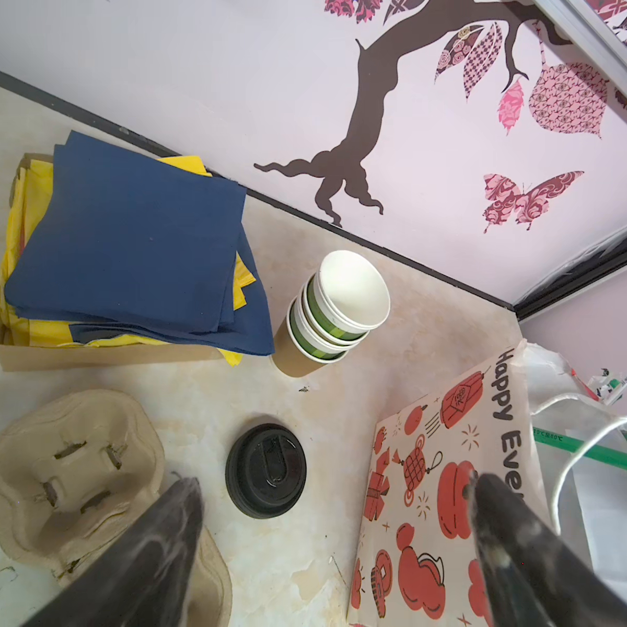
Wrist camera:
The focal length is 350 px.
Which direction, right or left, would a robot push the blue cloth at (131, 246) to get it to the round black plastic sip lid?
right
Starting at the round black plastic sip lid in the picture, would you move down or up to reach the blue cloth at (131, 246)?
up
Advancing 20 inches: do the gripper fingertips stop short of the blue cloth at (131, 246)? True or false?
false
